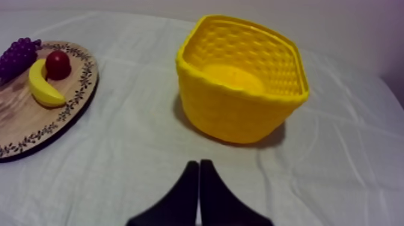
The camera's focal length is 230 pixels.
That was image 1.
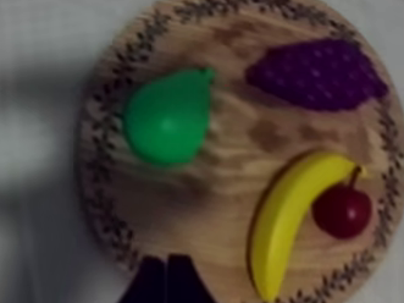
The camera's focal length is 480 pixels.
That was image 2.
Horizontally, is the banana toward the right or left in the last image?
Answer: right
